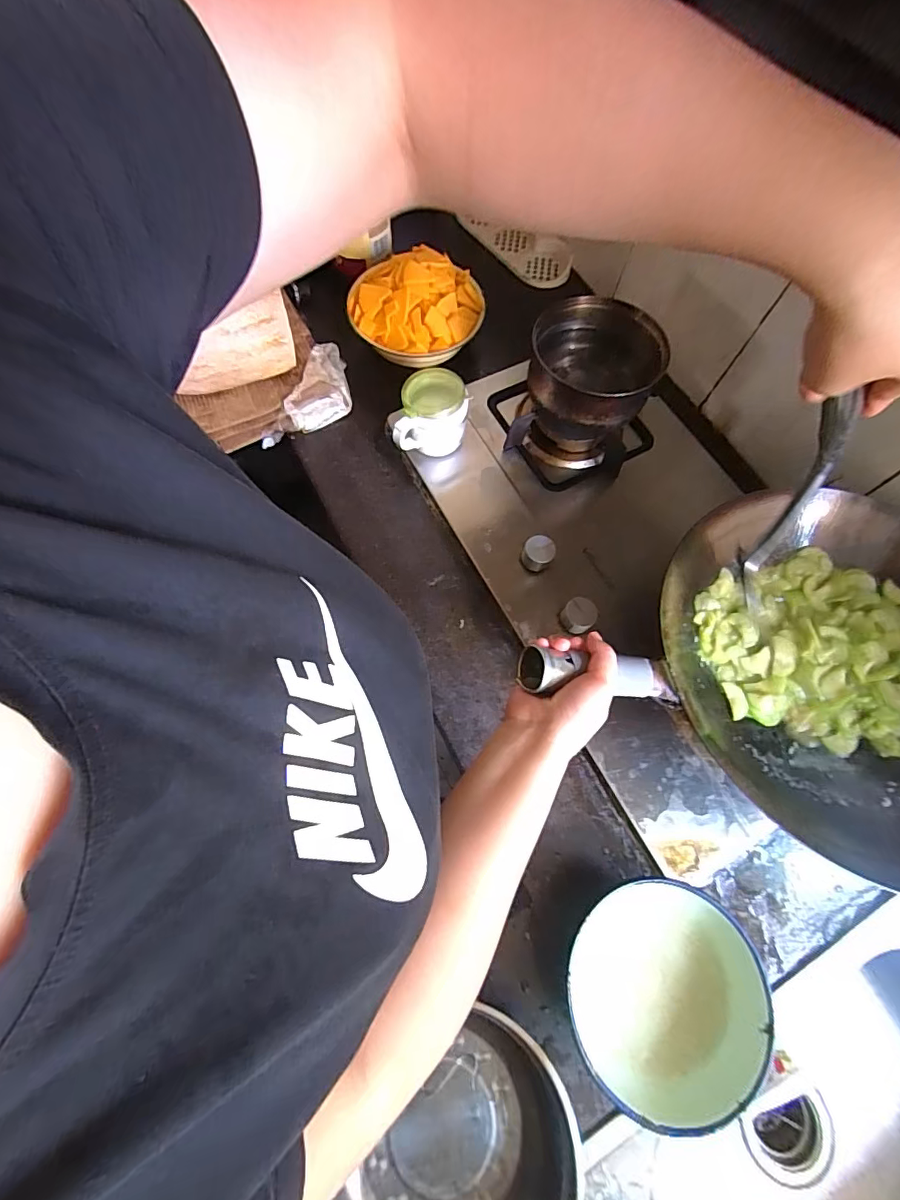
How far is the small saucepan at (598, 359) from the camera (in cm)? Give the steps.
Edge pixels: (594, 296), (594, 440)
Actual span ≈ 19.2 cm
Apparent span = 440 − 296 = 144 px
Focal length ≈ 480 px
Depth = focal length × actual span ÷ apparent span = 480 × 19.2 ÷ 144 = 64.0 cm
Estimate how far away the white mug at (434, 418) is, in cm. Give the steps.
Edge pixels: (432, 367), (432, 458)
Actual span ≈ 12.7 cm
Apparent span = 458 − 367 = 91 px
Depth = focal length × actual span ÷ apparent span = 480 × 12.7 ÷ 91 = 67.0 cm
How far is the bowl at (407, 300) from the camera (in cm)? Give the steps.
Edge pixels: (374, 264), (460, 350)
Actual span ≈ 18.7 cm
Apparent span = √((460 − 374)² + (350 − 264)²) = 122 px
Depth = focal length × actual span ÷ apparent span = 480 × 18.7 ÷ 122 = 73.6 cm
